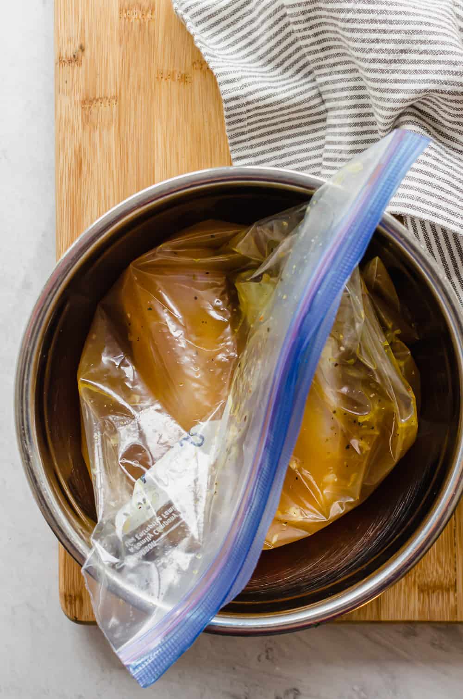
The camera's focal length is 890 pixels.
- farther item, the blue zipper seal on bag at x=278, y=419 vs the plastic zip-top bag at x=234, y=411: the plastic zip-top bag
- the blue zipper seal on bag at x=278, y=419 tip-to-tip length: 241 mm
- the plastic zip-top bag at x=234, y=411 overall length: 268 mm
- straight-line distance the plastic zip-top bag at x=234, y=411 to the blue zipper seal on bag at x=278, y=419: 66 mm
